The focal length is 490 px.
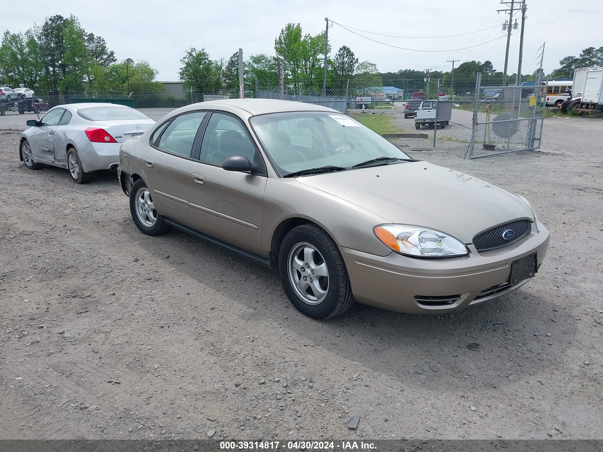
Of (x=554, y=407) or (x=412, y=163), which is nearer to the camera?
(x=554, y=407)

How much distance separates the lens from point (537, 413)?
2.72 meters

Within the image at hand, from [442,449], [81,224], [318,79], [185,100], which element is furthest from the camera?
[318,79]

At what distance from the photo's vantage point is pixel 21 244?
5.67m

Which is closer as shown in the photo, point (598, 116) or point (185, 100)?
point (185, 100)

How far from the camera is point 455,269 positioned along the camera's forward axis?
3.12m

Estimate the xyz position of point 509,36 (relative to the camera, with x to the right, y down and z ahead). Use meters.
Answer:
(18.47, -16.88, 43.59)

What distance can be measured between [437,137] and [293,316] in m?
17.7

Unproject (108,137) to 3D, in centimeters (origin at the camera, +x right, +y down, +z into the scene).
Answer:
(-335, -153, 852)

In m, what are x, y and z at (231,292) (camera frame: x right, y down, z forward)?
(-0.62, 0.59, 4.35)

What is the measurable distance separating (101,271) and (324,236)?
258cm

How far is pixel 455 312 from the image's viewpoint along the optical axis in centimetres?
341

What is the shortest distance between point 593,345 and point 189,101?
25.8 m

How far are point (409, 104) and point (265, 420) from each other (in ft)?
116

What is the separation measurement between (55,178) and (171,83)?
63817mm

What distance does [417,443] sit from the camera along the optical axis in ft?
8.24

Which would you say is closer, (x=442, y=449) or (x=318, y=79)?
(x=442, y=449)

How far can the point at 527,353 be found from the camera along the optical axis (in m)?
3.33

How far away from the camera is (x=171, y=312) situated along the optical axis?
398cm

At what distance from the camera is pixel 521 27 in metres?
40.4

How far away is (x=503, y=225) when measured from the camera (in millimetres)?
3500

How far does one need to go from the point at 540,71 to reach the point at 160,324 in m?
13.9

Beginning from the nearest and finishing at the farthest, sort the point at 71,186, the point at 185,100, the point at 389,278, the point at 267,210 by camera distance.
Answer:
the point at 389,278
the point at 267,210
the point at 71,186
the point at 185,100
